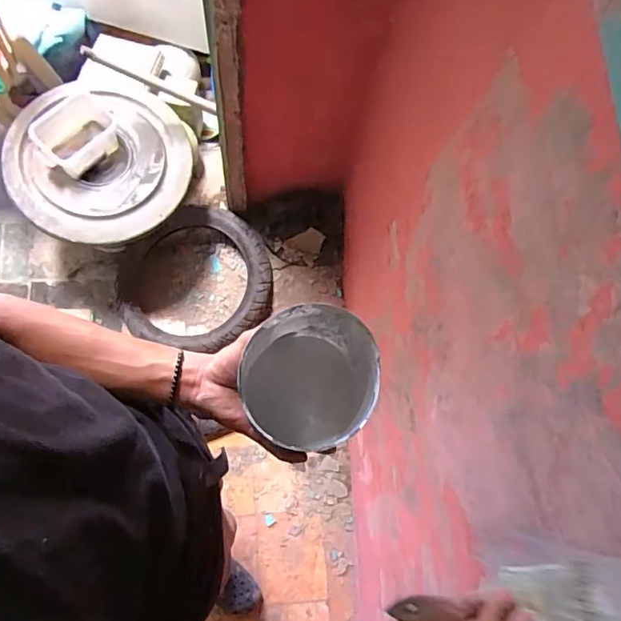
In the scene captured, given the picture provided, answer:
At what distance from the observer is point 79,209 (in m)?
1.371

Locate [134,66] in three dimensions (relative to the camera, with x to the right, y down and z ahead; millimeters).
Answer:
(-594, -821, 1745)

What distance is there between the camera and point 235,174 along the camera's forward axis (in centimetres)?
147.3

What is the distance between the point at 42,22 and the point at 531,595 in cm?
202.6

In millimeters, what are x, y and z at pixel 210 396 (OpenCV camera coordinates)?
(-104, 89, 516)

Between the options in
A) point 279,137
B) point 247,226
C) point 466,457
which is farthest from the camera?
point 247,226

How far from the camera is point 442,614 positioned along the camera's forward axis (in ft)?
1.546

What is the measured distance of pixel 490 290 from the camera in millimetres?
640

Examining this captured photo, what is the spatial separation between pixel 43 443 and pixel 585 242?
0.449 metres

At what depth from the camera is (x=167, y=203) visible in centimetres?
140.7

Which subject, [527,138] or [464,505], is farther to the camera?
[464,505]

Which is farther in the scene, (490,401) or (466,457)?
(466,457)

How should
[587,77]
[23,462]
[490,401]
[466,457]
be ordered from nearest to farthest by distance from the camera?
[23,462] → [587,77] → [490,401] → [466,457]

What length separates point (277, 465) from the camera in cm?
158.2

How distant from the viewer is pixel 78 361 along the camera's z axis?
19.48 inches

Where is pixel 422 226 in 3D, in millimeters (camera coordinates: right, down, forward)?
(199, -149, 932)

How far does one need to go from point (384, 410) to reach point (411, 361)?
0.845 ft

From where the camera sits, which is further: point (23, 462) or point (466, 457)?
point (466, 457)

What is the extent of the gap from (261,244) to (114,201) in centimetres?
45.9

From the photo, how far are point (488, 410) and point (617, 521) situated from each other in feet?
0.763

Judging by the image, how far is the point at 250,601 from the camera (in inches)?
55.86

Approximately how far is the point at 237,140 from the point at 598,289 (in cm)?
111.2

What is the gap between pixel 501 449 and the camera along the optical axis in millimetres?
618
